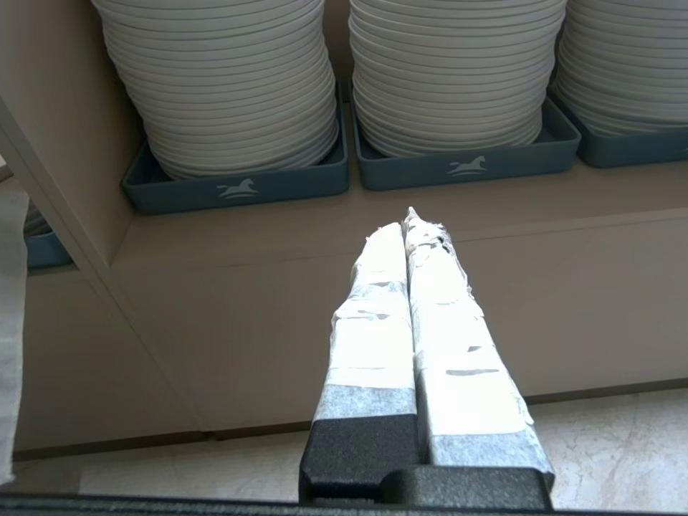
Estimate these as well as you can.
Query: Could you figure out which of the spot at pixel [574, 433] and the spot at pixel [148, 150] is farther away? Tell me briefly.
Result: Probably the spot at pixel [574, 433].
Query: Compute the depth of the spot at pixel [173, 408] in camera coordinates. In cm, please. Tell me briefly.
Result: Maybe 65.5 cm.
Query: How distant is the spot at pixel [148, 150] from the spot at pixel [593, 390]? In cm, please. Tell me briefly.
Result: Around 71.8 cm.
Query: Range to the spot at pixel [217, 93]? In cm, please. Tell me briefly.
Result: 45.9 cm.
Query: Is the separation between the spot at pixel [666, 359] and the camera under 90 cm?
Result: Yep.
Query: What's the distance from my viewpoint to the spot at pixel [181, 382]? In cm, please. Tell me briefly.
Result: Around 61.4 cm.
